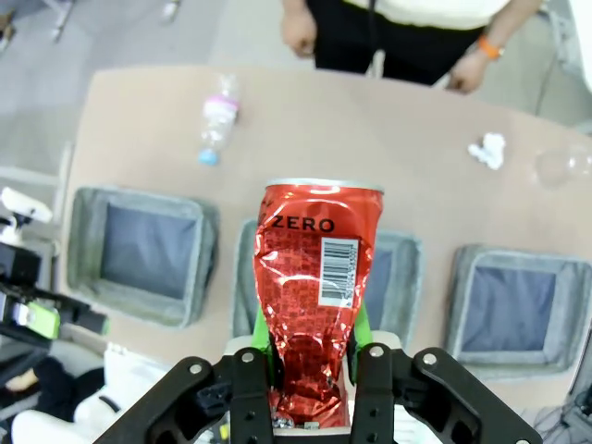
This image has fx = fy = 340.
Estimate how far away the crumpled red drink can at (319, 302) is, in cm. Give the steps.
Actual size ≈ 3.6 cm
Edges: (258, 292), (358, 309)
Size in pixels = √((358 - 258)² + (309 - 292)²) = 101 px
Depth = focal length · actual size / size in pixels = 340 · 3.6 / 101 = 12.1 cm
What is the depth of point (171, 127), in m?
0.619
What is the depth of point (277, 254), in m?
0.115
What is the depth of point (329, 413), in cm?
11.9
